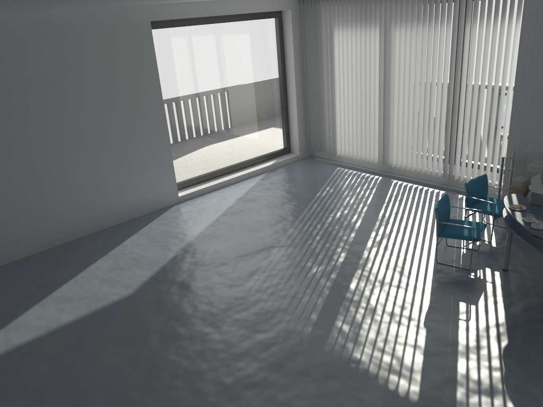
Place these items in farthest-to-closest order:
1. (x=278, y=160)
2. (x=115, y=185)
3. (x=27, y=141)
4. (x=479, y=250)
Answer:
1. (x=278, y=160)
2. (x=115, y=185)
3. (x=27, y=141)
4. (x=479, y=250)

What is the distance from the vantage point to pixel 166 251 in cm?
649

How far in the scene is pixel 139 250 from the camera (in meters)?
6.59

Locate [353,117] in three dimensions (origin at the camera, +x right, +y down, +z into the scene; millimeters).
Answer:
(1563, -1633, 8913)

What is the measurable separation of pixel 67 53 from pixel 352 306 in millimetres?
5033

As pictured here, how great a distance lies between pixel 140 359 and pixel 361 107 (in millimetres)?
6082

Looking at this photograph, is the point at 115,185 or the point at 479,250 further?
the point at 115,185

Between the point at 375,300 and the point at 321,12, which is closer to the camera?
the point at 375,300

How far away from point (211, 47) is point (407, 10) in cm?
334

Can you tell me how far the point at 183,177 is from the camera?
8.57m

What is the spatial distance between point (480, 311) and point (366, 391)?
1639 millimetres

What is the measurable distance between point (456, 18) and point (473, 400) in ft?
18.2

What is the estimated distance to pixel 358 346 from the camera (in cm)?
439

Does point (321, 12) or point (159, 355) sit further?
point (321, 12)

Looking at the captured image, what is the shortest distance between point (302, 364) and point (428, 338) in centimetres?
122

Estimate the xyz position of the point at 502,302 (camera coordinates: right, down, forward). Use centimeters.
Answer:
(239, 102, 485)

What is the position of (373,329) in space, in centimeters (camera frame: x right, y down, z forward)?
(99, 123, 461)

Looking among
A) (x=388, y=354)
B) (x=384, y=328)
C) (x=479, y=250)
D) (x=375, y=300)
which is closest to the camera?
(x=388, y=354)

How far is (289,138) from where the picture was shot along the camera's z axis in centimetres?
1004

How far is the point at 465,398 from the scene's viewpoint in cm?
372

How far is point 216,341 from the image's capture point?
4623mm

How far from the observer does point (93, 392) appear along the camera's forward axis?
13.4 ft

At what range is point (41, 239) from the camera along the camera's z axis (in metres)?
6.78
